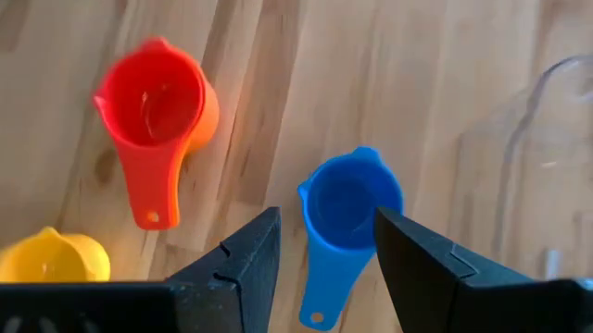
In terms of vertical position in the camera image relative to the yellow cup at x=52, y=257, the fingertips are further up.
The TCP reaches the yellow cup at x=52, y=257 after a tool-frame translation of 22.1 centimeters to the left, 10.3 centimeters down and 11.1 centimeters forward.
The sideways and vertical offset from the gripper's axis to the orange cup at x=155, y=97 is 13.9 centimeters to the left and 2.1 centimeters up.
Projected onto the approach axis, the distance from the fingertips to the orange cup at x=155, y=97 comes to 17.0 centimeters.
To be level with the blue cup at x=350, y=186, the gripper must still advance 15.2 centimeters.
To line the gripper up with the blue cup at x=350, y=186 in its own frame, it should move 3.3 centimeters to the right and 5.5 centimeters down.
